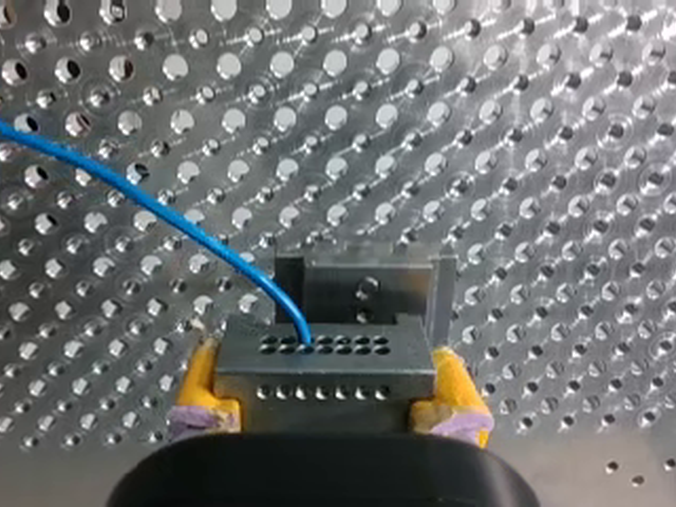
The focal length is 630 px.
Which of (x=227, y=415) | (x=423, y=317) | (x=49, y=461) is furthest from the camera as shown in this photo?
(x=49, y=461)

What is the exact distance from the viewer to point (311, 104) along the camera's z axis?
0.809ft

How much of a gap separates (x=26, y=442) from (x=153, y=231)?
0.132m

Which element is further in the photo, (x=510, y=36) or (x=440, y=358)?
(x=510, y=36)

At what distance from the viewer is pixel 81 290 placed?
0.273 metres

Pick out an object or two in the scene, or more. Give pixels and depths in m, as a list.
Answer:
- grey connector (322, 355): 0.121 m
- grey holder (364, 284): 0.143 m

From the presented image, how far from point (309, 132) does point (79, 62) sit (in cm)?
8.9

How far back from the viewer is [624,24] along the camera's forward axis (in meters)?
0.242

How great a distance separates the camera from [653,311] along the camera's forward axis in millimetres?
290

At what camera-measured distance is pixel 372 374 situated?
11.7 cm

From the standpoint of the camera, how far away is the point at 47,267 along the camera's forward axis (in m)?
0.268

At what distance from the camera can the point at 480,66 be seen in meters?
0.245

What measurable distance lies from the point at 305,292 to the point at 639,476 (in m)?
0.267

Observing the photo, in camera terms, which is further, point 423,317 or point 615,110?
point 615,110

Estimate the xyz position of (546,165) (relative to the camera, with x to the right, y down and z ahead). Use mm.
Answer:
(84, -35, 261)

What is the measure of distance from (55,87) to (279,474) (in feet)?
0.692

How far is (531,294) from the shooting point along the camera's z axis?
0.931 feet

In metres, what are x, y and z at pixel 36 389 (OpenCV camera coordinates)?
(-0.141, 0.064, 0.293)
